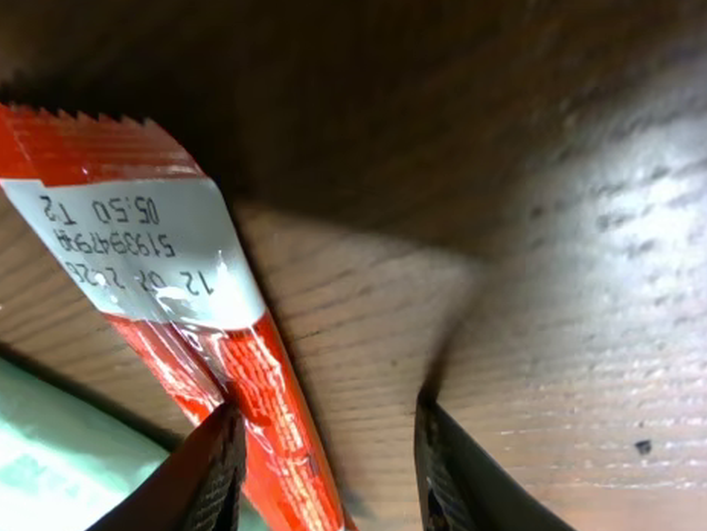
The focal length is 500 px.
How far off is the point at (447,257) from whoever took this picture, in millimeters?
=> 62 mm
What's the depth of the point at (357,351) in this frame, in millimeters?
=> 81 mm
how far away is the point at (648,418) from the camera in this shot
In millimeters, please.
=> 81 mm
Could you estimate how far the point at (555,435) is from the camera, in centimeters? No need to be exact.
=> 9 cm
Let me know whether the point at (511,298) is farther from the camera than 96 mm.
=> no
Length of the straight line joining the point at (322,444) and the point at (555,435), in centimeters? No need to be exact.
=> 5 cm
